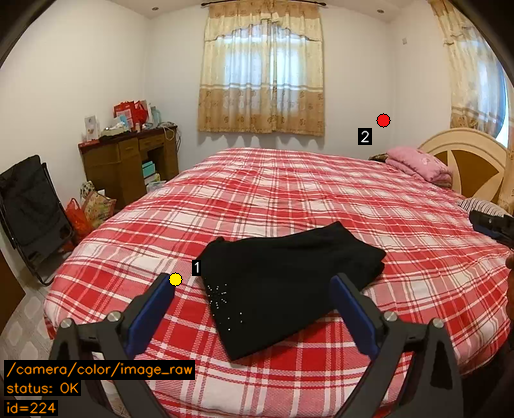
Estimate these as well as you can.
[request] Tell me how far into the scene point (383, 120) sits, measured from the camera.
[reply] It's 1.86 m away.
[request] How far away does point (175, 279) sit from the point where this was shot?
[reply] I'd estimate 0.27 m.
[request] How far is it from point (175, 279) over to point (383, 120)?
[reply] About 2.78 m.
